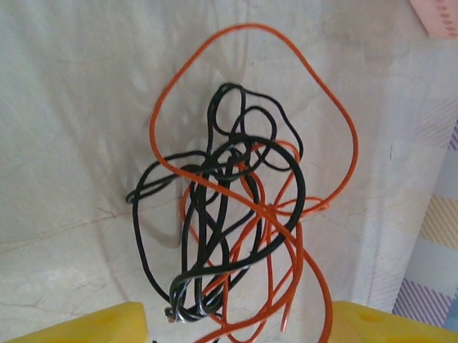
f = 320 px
Lining the jaws up with the pink basket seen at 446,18 requires a translation of 171 millimetres to the right and 90 millimetres up.
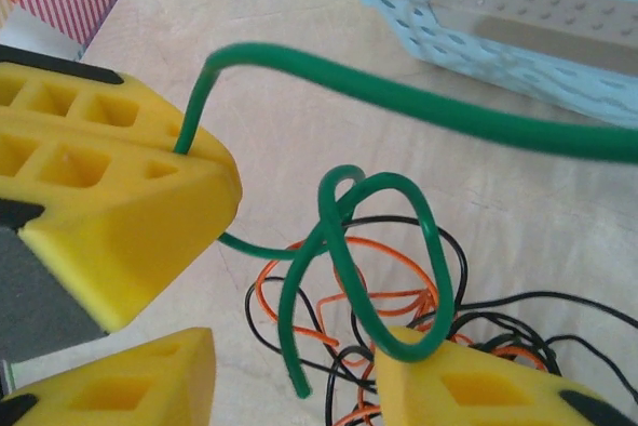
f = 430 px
Lining the jaws up with the basket seen at 526,11 requires a translation of 63 millimetres to the right and 65 millimetres up.
